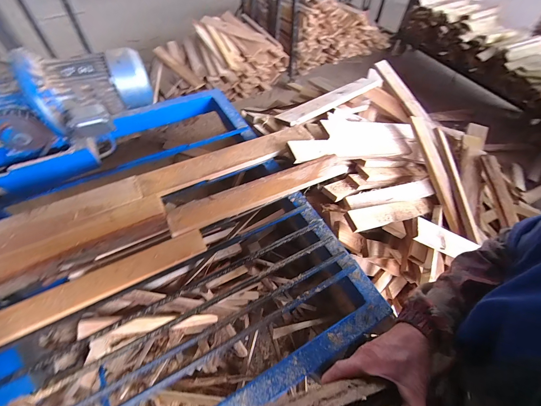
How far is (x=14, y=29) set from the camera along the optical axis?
66.50 inches

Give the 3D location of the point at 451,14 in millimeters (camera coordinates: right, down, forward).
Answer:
(1177, -1223, 1608)

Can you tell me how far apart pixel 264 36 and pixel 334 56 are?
2.012ft

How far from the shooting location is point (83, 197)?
561 millimetres

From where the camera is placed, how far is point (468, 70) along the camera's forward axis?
5.441ft

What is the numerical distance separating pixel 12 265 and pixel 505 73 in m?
2.570

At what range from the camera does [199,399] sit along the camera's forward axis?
1.015 m

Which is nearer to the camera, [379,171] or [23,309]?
[23,309]

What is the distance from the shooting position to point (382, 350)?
311 millimetres

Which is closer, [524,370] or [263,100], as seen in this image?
[524,370]

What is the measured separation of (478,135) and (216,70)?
4.687ft

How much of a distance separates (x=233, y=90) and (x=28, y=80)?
1346mm

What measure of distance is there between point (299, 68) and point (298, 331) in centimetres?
189.5

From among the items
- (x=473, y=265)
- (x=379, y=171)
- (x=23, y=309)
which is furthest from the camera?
(x=379, y=171)

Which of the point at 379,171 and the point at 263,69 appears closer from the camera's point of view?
the point at 379,171

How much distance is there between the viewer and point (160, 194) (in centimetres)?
58.9

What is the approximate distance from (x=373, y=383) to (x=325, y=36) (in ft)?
6.684

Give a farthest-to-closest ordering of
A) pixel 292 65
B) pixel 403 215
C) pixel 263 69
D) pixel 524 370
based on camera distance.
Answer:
pixel 292 65, pixel 263 69, pixel 403 215, pixel 524 370

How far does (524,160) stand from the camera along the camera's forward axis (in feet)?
5.270

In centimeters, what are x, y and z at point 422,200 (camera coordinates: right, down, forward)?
(49.0, -0.7, 79.6)

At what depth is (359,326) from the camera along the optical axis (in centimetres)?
46.5

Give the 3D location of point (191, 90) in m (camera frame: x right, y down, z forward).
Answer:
(-0.506, -0.718, 1.578)

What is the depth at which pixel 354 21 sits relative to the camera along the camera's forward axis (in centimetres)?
171.3
